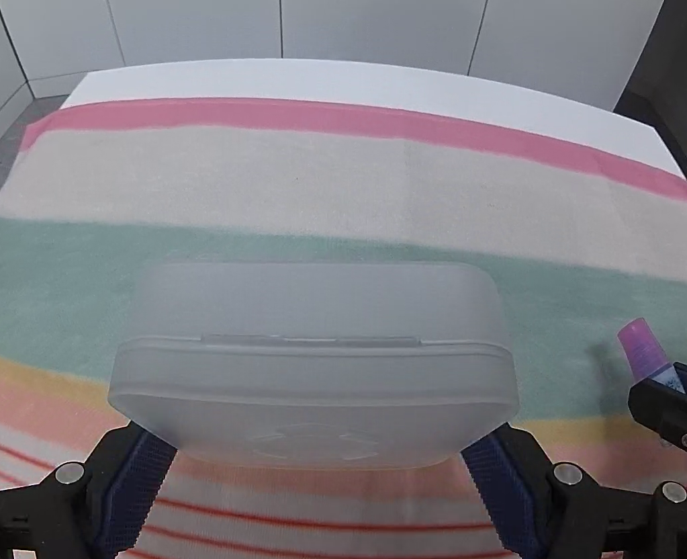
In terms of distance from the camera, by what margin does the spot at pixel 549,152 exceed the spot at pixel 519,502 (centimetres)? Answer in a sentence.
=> The depth offset of the spot at pixel 549,152 relative to the spot at pixel 519,502 is 18.4 cm.
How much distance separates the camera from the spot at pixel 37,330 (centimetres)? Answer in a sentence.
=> The spot at pixel 37,330 lies at roughly 15.8 cm from the camera.
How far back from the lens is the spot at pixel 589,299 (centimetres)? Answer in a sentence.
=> The distance from the camera to the spot at pixel 589,299 comes out to 19.3 cm.
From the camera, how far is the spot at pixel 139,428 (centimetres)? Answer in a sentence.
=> Judging by eye, the spot at pixel 139,428 is 8.6 cm from the camera.
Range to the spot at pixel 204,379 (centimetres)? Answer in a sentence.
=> The distance from the camera to the spot at pixel 204,379 comes out to 6.5 cm.
